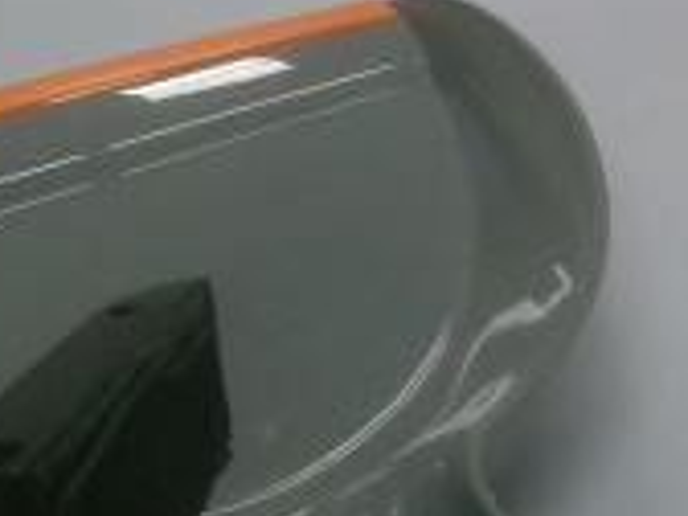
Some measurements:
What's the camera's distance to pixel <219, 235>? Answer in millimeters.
Looks like 193 millimeters.

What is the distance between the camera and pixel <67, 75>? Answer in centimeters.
Around 22.2 centimeters.

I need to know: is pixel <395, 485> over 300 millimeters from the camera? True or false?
False.

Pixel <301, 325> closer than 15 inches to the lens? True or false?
True.

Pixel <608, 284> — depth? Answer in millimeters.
Somewhere near 186 millimeters.

